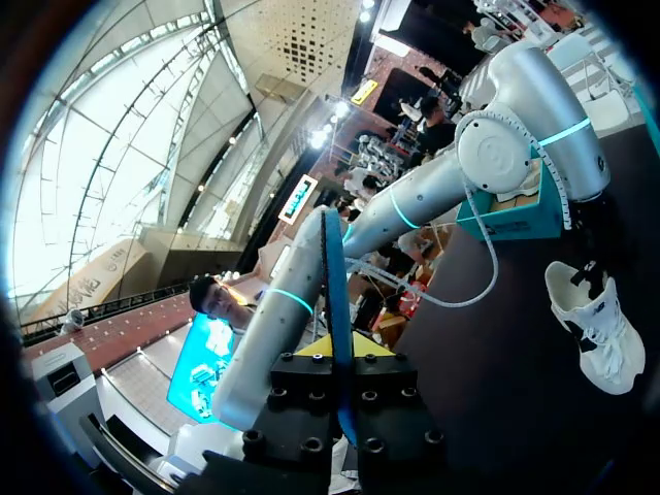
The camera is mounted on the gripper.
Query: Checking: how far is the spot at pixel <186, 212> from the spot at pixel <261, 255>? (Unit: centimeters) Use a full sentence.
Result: The estimated distance from the spot at pixel <261, 255> to the spot at pixel <186, 212> is 365.1 centimeters.
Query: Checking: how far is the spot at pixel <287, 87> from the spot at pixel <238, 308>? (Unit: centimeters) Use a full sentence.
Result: The estimated distance from the spot at pixel <238, 308> to the spot at pixel <287, 87> is 668.6 centimeters.
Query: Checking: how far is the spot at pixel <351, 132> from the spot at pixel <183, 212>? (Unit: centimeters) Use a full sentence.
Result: The estimated distance from the spot at pixel <183, 212> to the spot at pixel <351, 132> is 556.3 centimeters.
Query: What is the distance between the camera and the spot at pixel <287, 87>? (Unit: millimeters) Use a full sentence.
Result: The spot at pixel <287, 87> sits 4924 millimeters from the camera.
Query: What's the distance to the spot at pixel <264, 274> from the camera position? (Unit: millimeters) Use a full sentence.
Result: The spot at pixel <264, 274> has a depth from the camera of 7881 millimeters.
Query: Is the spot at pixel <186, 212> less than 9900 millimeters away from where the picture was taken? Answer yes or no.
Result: yes
